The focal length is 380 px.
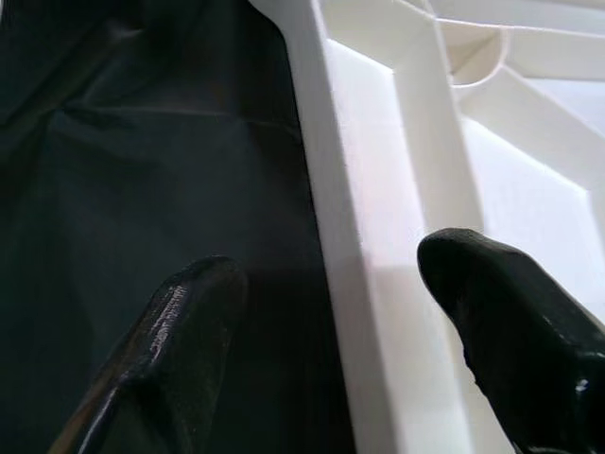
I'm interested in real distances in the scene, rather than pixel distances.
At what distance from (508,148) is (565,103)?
4.5 centimetres

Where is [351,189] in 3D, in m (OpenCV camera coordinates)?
(0.014, -0.010, 0.114)

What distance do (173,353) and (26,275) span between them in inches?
2.80

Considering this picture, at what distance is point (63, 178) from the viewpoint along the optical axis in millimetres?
118

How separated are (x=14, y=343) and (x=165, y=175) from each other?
0.064m

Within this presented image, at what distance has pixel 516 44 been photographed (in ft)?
0.561

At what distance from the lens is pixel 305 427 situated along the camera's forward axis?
11.6 cm

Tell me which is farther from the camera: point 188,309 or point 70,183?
point 70,183

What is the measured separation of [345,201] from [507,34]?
0.114m

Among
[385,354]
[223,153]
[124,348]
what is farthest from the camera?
[223,153]

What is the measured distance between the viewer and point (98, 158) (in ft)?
0.407

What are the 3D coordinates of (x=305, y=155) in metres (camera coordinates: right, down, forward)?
(0.001, -0.027, 0.154)

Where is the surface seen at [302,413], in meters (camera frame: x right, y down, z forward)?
(0.000, 0.058, 0.117)

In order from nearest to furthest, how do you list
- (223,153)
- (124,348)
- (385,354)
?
(124,348) → (385,354) → (223,153)

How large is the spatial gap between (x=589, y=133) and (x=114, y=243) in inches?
7.99

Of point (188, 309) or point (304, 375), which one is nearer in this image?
point (188, 309)

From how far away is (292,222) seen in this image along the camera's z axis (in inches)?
5.59

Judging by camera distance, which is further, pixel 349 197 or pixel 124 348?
pixel 349 197

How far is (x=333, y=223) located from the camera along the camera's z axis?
0.410 feet

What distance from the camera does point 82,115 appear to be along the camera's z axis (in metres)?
0.125

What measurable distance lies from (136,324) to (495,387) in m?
0.065

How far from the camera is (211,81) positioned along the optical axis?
0.482ft

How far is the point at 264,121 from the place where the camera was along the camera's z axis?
151 millimetres
